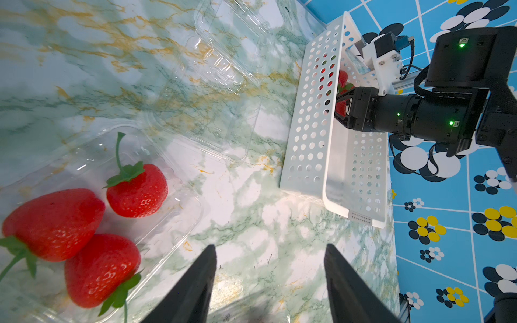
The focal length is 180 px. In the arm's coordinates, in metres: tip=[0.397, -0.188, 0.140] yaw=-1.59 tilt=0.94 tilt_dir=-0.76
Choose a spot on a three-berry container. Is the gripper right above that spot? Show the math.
Three-berry container: at (184, 201)
Where the gripper would land: (185, 220)
Offset right in the picture: about -0.002 m
Offset up in the picture: about 0.018 m
Picture right, in the arm's axes = (cos(yaw), sin(yaw)) = (cos(-1.59), sin(-1.59)) = (-0.019, -1.000)
Picture up, in the arm's axes = (-sin(yaw), cos(yaw)) = (1.000, -0.019)
Move = offset right * picture right + offset up * picture up = -0.002 * (-0.019, -1.000) + 0.018 * (1.000, -0.019) = (0.018, 0.002) m
Goal = tip + move = (0.397, -0.188) + (0.018, 0.002) = (0.415, -0.186) m
Length of the move = sqrt(0.018^2 + 0.002^2) = 0.018 m
Lined up (within 0.02 m)? 0.018 < 0.02, so yes
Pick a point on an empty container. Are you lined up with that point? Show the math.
Empty container: at (212, 111)
Where the gripper would land: (185, 220)
Offset right in the picture: about 0.021 m
Offset up in the picture: about 0.113 m
Picture right, in the arm's axes = (cos(yaw), sin(yaw)) = (cos(-1.59), sin(-1.59)) = (-0.019, -1.000)
Picture up, in the arm's axes = (-sin(yaw), cos(yaw)) = (1.000, -0.019)
Move = offset right * picture right + offset up * picture up = 0.021 * (-0.019, -1.000) + 0.113 * (1.000, -0.019) = (0.113, -0.023) m
Goal = tip + move = (0.397, -0.188) + (0.113, -0.023) = (0.510, -0.211) m
Length of the move = sqrt(0.113^2 + (-0.023)^2) = 0.115 m
Lined up (within 0.02 m)? 0.115 >= 0.02, so no
